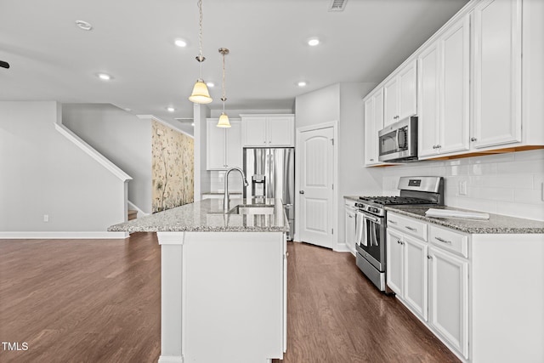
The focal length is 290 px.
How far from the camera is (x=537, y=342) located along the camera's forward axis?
1556 mm

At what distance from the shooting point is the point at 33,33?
9.45 feet

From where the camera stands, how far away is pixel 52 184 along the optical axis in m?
5.45

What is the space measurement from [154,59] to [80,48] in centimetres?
77

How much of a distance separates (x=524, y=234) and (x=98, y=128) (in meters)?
7.49

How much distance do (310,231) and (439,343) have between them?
2933mm

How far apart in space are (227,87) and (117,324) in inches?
139

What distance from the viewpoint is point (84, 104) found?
20.8 ft

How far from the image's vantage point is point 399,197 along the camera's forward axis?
344cm

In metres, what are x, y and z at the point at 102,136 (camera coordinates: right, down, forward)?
(-3.91, -1.04, 6.58)

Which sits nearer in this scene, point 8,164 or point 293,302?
point 293,302

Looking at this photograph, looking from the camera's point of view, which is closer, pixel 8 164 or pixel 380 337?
pixel 380 337

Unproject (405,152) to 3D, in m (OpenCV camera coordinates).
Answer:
(1.34, -0.29, 2.89)

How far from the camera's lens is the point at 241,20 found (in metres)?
2.65

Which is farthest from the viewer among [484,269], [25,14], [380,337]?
[25,14]

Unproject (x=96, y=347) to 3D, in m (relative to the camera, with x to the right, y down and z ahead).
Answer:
(-1.20, 1.13, 1.95)

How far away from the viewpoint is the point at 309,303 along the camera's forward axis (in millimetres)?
2590

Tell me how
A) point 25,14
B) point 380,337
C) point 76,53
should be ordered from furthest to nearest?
point 76,53, point 25,14, point 380,337

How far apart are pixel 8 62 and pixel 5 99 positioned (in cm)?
234

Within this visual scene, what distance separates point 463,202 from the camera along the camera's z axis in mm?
2545

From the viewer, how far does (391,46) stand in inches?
124

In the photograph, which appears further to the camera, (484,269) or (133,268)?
(133,268)

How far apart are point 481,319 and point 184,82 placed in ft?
14.3
